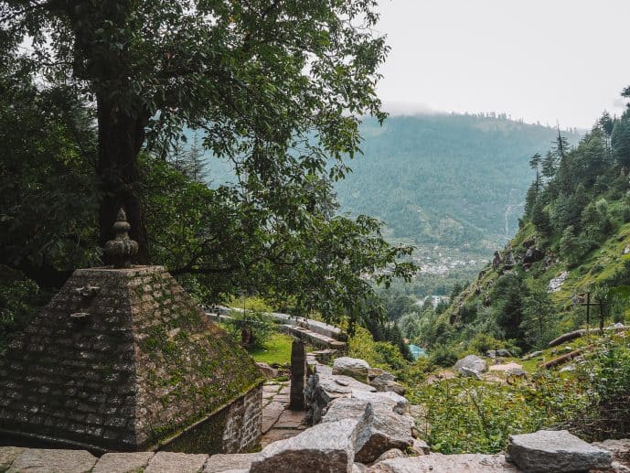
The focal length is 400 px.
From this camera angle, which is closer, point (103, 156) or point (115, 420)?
point (115, 420)

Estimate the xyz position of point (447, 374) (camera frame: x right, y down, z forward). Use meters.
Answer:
(4.91, 5.11, 14.79)

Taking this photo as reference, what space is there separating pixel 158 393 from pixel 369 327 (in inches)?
957

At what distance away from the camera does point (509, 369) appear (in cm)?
1432

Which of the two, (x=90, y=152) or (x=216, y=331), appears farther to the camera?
(x=90, y=152)

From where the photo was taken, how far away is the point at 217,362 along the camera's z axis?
5.56 meters

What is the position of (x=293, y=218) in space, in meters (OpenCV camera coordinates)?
(-0.37, -0.31, 6.80)

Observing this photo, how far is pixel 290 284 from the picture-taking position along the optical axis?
331 inches

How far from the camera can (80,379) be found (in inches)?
173

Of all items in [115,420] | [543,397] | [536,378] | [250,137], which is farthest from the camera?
[250,137]

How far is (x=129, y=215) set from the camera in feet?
24.5

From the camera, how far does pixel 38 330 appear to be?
4.88m

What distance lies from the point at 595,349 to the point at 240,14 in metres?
8.25

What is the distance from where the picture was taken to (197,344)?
5.41 meters

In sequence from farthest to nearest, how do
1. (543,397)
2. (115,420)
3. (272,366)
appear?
(272,366)
(543,397)
(115,420)

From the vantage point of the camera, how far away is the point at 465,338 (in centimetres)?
4188

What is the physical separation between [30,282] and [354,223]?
25.8 ft

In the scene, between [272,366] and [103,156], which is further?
[272,366]

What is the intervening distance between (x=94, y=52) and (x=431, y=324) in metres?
72.6

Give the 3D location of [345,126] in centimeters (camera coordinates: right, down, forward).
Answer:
(67, -244, 890)

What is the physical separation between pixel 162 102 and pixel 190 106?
68cm

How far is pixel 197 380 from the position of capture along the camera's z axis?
500 centimetres

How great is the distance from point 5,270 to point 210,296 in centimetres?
407
